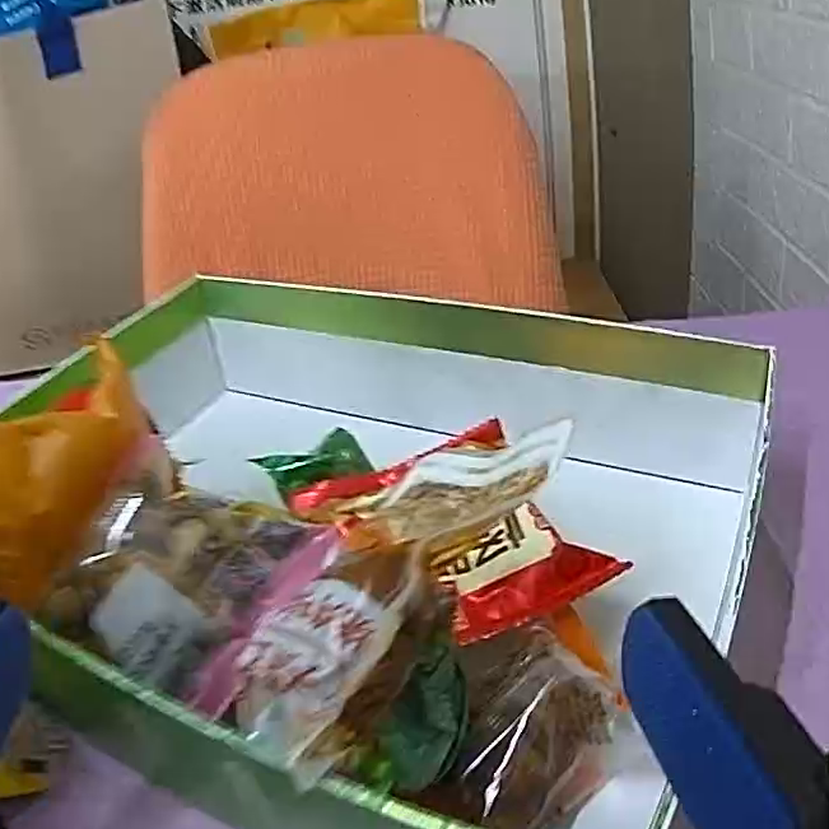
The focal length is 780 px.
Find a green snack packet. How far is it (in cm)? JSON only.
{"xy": [339, 456], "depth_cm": 29.6}
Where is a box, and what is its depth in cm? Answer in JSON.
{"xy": [240, 369], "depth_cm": 40.5}
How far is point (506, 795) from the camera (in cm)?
17.4
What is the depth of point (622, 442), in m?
0.301
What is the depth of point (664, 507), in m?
0.285
